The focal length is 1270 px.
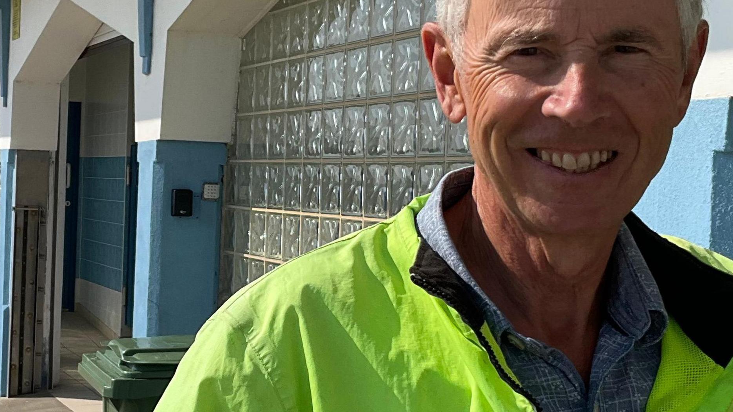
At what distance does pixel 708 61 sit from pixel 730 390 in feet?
5.62

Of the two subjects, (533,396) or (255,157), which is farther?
(255,157)

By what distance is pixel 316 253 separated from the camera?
1.50 meters

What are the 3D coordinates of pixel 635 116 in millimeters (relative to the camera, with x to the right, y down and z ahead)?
(331, -110, 1549)

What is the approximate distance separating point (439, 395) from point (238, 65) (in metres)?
5.70

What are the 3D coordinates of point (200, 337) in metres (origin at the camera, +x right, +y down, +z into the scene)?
(-0.19, 0.15, 1.42)

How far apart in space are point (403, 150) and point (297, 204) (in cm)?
116

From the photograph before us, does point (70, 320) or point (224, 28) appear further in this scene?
point (70, 320)

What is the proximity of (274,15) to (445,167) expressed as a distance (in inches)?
81.9

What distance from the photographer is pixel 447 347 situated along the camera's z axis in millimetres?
1426

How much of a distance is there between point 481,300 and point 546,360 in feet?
0.41

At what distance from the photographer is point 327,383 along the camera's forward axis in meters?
1.37

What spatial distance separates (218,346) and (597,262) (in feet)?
1.70

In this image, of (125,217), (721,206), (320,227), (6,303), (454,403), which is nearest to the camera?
(454,403)

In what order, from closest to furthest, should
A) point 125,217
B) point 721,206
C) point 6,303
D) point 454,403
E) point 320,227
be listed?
point 454,403
point 721,206
point 320,227
point 6,303
point 125,217

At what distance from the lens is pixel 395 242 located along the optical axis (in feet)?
5.06

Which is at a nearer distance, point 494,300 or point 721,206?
point 494,300

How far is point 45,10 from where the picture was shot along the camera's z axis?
9048 mm

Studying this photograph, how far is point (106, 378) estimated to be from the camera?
13.1ft

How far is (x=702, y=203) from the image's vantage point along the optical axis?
301 centimetres

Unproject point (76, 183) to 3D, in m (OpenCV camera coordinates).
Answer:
(-3.47, -0.26, 15.40)

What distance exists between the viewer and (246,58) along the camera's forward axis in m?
6.97

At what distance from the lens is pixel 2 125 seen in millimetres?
9927
